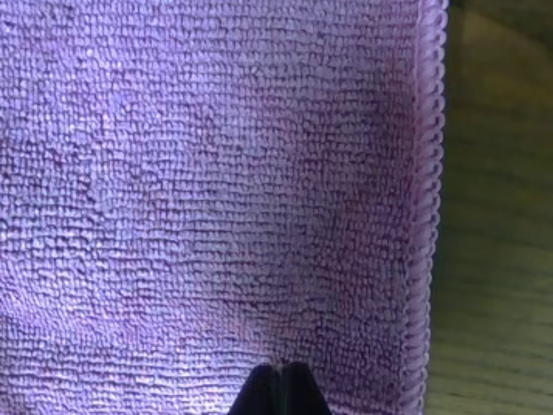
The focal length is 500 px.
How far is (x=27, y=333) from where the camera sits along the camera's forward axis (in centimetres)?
10.6

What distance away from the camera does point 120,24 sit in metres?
0.093

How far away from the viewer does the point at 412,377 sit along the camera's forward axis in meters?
0.104

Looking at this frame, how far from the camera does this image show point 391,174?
96 millimetres

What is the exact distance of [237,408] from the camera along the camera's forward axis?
0.073 meters

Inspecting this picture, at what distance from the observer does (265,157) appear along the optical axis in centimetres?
9.6

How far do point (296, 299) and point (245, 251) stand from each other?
14mm

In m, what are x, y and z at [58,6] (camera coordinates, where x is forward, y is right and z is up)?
(0.092, -0.040, 0.037)

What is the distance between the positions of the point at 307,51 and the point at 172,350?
6.6 centimetres

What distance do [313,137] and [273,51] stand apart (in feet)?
0.056

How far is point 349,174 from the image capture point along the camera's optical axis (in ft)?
0.315

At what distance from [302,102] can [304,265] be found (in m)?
0.032

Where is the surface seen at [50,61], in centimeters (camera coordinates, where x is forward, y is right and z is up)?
(9.4, -4.2, 2.7)

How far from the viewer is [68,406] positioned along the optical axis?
0.355ft

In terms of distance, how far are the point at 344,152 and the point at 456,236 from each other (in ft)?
0.097

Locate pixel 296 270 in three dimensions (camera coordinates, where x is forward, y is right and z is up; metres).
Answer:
(0.100, 0.004, -0.013)

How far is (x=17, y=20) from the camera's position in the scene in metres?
0.093

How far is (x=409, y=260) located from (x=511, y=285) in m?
0.024
